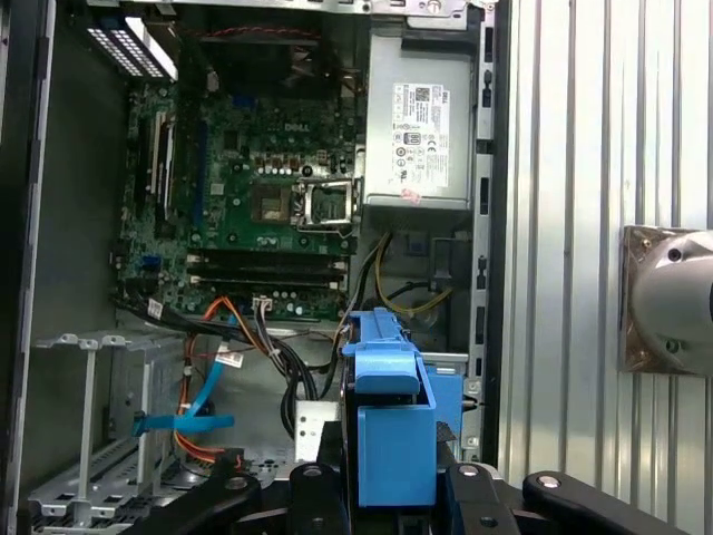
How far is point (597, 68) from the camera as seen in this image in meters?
0.496

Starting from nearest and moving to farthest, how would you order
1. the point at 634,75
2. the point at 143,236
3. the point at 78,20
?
the point at 78,20 → the point at 143,236 → the point at 634,75

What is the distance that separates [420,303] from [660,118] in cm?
34.6

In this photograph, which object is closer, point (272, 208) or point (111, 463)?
point (111, 463)

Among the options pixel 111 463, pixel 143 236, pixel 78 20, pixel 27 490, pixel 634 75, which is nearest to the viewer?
pixel 27 490

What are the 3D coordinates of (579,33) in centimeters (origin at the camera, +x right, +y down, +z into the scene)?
(25.8, -27.2, 49.8)

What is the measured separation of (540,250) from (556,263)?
0.074 ft

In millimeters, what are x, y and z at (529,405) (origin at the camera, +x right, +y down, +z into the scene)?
(191, 144, 478)

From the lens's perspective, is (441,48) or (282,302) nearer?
(441,48)

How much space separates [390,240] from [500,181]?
0.515ft

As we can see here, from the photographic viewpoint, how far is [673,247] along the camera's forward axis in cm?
45.3

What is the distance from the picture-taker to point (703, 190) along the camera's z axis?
0.490 m

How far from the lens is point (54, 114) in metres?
0.342

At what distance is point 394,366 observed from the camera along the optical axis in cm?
12.0

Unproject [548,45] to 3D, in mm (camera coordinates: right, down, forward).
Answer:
(221, -258, 497)

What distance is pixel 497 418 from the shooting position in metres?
0.305

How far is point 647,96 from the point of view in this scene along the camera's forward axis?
19.49 inches

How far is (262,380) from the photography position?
468mm

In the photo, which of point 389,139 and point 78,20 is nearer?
point 389,139

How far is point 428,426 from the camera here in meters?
0.117

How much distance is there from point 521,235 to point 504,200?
193mm

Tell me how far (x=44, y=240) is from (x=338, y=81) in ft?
0.929

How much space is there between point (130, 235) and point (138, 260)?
0.089 feet
